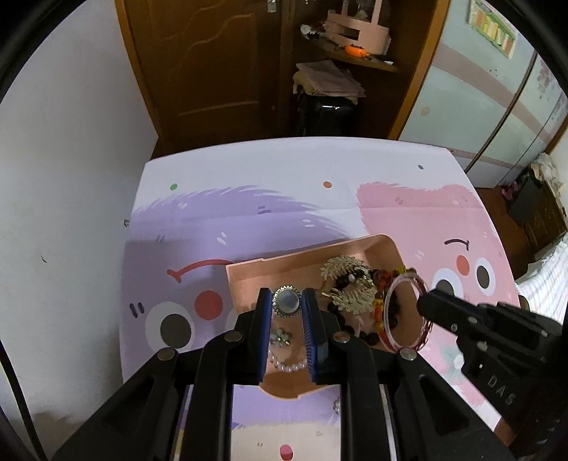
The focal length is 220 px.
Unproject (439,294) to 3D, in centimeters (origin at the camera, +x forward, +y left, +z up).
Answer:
(11.9, -10.9, -3.7)

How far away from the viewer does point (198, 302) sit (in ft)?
0.731

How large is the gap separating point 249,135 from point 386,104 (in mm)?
907

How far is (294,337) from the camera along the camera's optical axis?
209mm

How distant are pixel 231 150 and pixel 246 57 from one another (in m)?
1.042

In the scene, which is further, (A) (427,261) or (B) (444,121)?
(B) (444,121)

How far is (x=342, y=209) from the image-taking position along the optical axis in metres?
0.283

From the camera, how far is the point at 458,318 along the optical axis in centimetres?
9.5

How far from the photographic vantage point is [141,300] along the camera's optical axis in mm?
218

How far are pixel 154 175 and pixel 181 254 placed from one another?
0.162 m

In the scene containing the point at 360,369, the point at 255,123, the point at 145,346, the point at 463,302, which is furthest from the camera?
the point at 255,123

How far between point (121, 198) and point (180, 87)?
743 millimetres

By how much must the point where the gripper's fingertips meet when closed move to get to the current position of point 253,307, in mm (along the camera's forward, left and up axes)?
(90, 30, -35)

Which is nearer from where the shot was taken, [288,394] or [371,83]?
[288,394]

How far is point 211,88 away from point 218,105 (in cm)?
13.7

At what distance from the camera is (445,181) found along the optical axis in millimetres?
327

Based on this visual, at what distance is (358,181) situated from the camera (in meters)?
0.307

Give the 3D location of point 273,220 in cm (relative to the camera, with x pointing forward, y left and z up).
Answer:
(27.1, 1.1, 2.5)

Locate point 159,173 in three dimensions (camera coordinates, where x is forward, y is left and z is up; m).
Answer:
(0.305, 0.200, 0.111)

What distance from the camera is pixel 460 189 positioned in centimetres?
32.3

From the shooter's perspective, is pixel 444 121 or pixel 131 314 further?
pixel 444 121

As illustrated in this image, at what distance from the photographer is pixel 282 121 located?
130.7cm

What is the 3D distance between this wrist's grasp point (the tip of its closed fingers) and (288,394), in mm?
96

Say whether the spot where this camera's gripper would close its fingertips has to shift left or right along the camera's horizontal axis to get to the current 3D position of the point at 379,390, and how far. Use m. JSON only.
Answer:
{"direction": "right", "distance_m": 0.030}

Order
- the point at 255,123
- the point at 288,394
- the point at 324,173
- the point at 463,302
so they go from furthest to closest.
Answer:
the point at 255,123
the point at 324,173
the point at 288,394
the point at 463,302

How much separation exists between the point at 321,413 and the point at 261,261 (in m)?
0.174

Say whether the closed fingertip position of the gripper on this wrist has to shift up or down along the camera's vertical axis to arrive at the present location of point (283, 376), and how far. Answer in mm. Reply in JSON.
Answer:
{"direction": "down", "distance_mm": 100}
